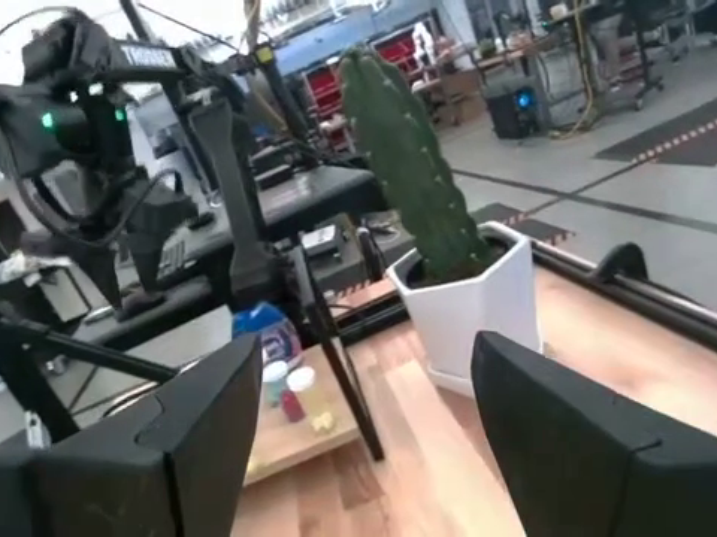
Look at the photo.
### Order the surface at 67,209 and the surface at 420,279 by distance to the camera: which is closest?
Looks like the surface at 67,209.

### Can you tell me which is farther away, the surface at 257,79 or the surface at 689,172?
The surface at 689,172, it's more distant.

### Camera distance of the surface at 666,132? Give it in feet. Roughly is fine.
Maybe 12 feet.

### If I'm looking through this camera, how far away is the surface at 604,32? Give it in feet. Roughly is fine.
16 feet, roughly.

